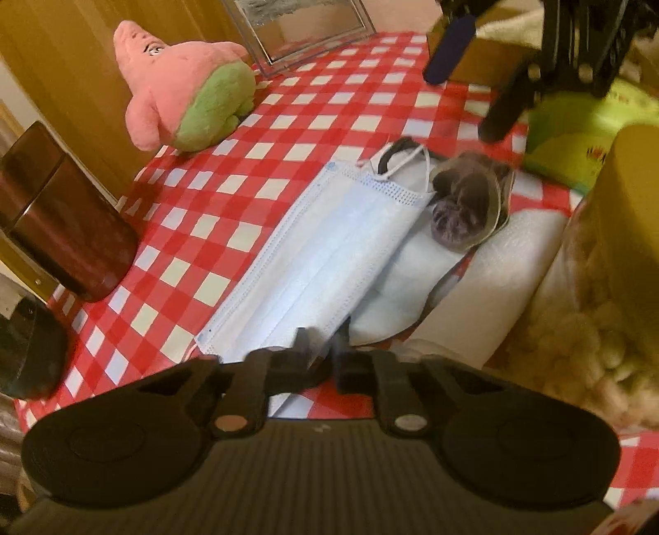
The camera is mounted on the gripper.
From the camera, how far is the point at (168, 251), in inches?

The point at (168, 251) sits 10.6 in from the camera.

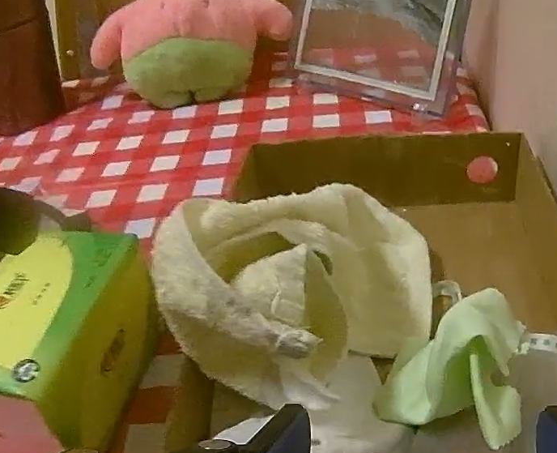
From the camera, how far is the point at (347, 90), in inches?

The point at (347, 90) sits 26.1 in from the camera.

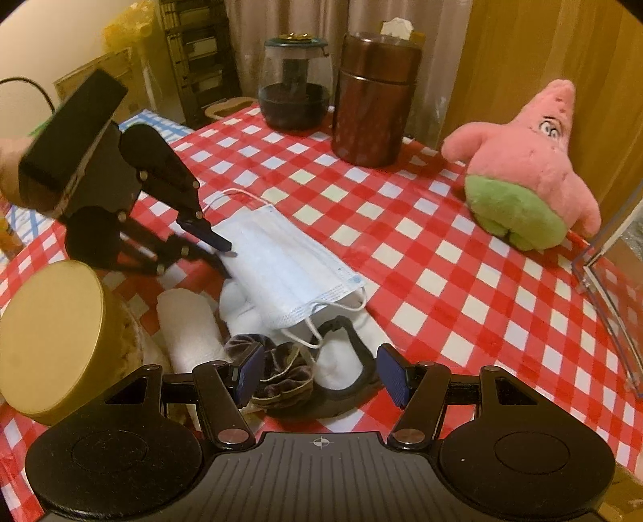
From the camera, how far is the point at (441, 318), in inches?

The point at (441, 318) sits 10.5 in from the camera.

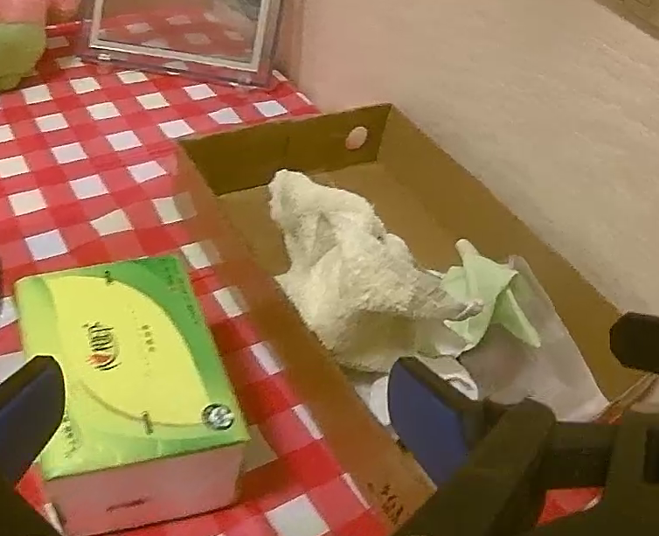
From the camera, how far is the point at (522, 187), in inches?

The point at (522, 187) sits 19.7 in from the camera.

